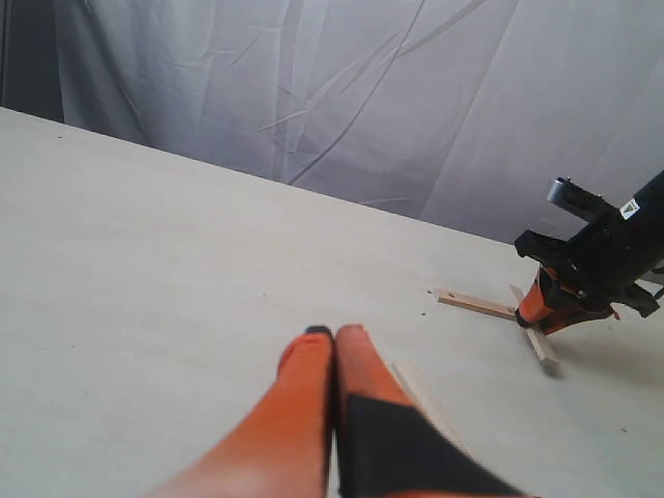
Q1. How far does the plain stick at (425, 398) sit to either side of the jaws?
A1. Right 76mm

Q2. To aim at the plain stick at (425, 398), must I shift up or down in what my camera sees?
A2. Down

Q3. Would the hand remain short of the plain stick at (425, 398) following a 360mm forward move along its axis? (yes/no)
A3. No

